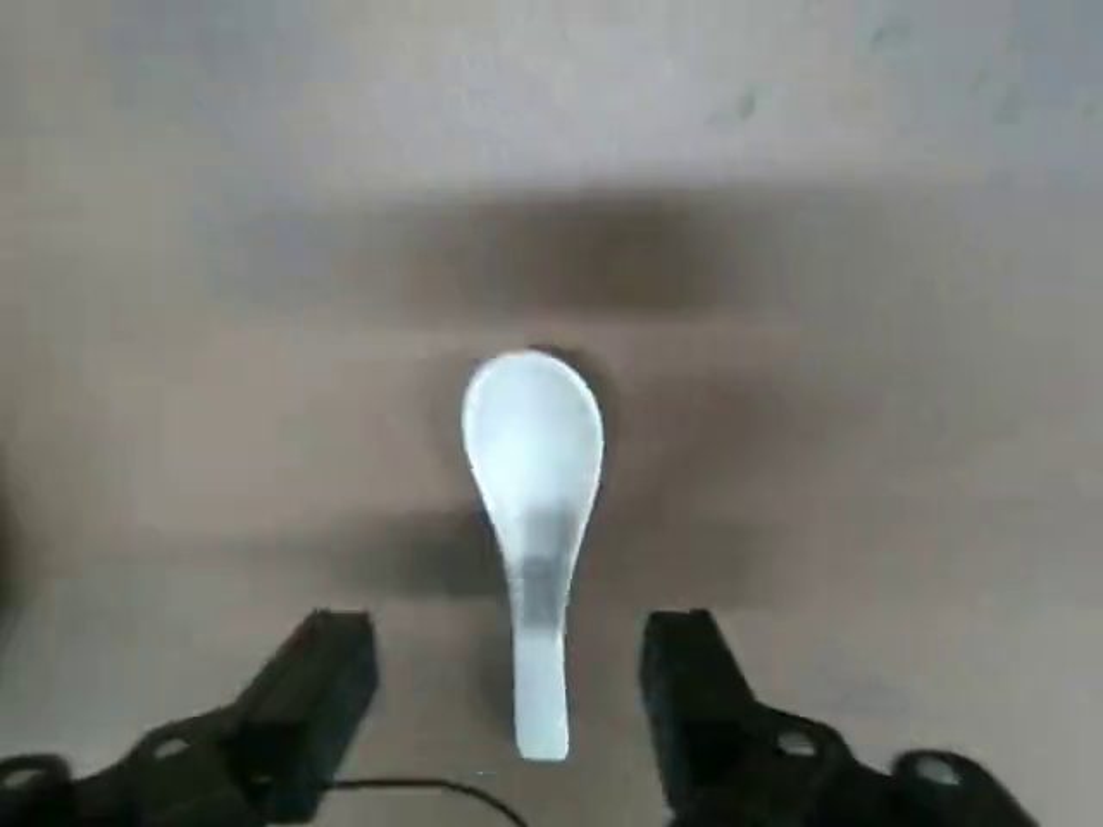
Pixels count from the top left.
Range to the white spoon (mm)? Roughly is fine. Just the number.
175
